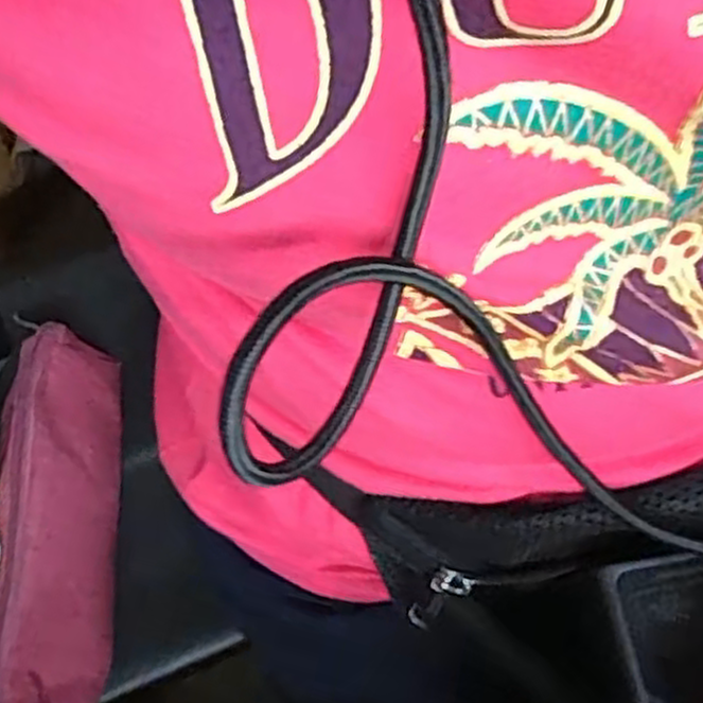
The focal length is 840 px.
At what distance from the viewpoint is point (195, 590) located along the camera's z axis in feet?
1.58

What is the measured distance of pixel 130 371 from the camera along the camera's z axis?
20.36 inches

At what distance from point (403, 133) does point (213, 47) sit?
4.2cm

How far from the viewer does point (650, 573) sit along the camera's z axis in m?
0.27

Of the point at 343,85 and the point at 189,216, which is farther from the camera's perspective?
the point at 189,216

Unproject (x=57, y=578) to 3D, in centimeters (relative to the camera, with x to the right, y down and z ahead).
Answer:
(-15.5, 12.0, 43.5)

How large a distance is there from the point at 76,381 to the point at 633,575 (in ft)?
1.07

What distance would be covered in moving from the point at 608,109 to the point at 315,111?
6.1 centimetres

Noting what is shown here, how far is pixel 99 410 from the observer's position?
488mm

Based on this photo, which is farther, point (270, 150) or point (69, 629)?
point (69, 629)

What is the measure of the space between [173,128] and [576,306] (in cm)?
10.2

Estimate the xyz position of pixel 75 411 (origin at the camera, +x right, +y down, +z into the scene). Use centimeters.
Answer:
(-15.7, 3.4, 46.9)

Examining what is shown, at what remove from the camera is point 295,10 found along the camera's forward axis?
0.16m

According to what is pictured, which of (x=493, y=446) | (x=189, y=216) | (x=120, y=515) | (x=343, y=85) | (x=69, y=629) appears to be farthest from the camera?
(x=120, y=515)

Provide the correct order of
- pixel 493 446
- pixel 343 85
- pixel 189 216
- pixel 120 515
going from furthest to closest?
pixel 120 515 → pixel 493 446 → pixel 189 216 → pixel 343 85

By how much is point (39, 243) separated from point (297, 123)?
1.07 meters

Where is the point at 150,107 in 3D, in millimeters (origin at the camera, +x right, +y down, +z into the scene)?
(-43, -51, 175)

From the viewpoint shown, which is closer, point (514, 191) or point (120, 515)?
point (514, 191)

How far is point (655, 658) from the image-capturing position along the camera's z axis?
0.869 feet

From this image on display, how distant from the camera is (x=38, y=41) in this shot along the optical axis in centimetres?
17.3

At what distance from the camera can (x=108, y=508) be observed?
477 mm

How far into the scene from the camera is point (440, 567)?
309mm
